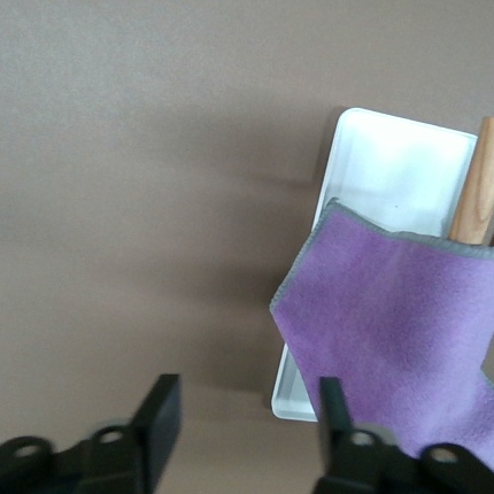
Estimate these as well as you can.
How far are you from the towel at pixel [386, 311]? Measure from the fingertips. (in cm) Return JSON.
=> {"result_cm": 9.8}
